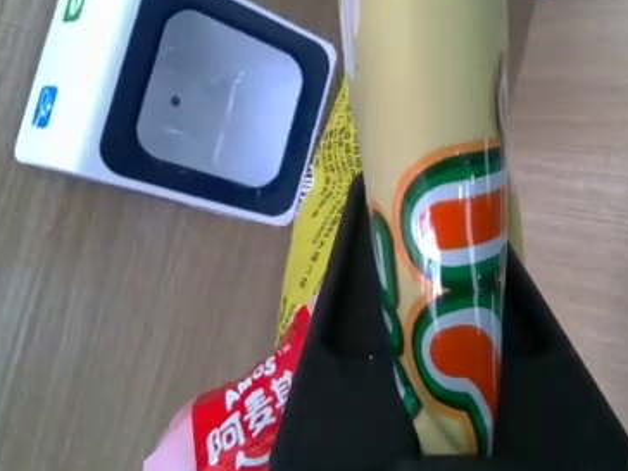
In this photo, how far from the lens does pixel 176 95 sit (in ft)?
0.904

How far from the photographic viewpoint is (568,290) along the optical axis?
0.326 meters

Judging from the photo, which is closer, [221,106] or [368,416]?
[368,416]

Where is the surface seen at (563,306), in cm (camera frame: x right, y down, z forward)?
(14.9, 4.2, 32.6)

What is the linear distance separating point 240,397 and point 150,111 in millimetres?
180

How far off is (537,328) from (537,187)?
0.299 m

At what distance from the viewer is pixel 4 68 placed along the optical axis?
0.866 feet

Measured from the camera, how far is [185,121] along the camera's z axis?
28.1 cm

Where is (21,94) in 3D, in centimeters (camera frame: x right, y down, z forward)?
(-13.4, -6.6, 26.9)

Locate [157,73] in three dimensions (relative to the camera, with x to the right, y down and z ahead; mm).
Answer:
(-72, -76, 266)

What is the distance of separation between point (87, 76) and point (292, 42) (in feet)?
0.335

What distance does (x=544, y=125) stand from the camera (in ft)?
1.193

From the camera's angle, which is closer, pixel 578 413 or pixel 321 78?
pixel 578 413

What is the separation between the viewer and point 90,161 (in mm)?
248

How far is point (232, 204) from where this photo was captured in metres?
0.297

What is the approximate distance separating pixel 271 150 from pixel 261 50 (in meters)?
0.053

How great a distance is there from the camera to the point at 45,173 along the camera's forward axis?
0.893ft

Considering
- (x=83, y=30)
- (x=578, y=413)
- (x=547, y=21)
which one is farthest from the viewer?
(x=547, y=21)

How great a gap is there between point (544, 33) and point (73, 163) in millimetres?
320

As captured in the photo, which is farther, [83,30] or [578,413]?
[83,30]

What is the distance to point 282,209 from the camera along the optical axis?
31.4cm

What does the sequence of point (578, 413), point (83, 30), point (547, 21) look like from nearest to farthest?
point (578, 413)
point (83, 30)
point (547, 21)

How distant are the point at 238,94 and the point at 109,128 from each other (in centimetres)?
6.9
